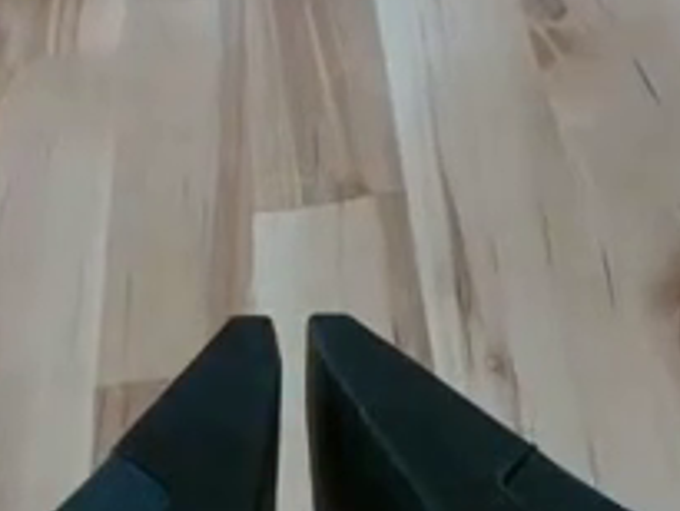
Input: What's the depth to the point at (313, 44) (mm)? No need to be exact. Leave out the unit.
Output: 347
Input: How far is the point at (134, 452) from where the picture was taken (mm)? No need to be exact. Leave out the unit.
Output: 74
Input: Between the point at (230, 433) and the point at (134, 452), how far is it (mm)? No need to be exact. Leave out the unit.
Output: 7
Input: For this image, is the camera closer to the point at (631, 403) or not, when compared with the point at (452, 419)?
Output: no
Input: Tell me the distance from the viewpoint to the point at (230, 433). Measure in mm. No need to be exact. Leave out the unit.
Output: 78
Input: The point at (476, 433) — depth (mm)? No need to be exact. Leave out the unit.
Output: 81
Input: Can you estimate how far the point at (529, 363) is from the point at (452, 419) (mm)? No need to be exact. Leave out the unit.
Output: 189
